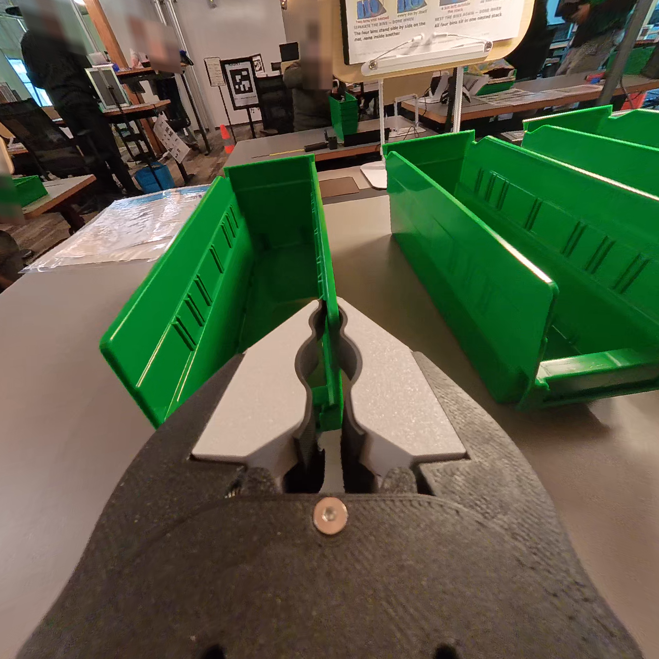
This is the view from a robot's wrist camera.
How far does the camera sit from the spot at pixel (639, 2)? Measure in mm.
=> 492
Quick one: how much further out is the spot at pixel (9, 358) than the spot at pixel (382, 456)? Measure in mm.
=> 212
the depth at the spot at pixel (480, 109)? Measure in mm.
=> 1477
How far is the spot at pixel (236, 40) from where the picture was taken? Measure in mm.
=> 4893
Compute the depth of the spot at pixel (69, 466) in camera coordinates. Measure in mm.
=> 191
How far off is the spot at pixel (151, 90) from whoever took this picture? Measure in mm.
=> 4343
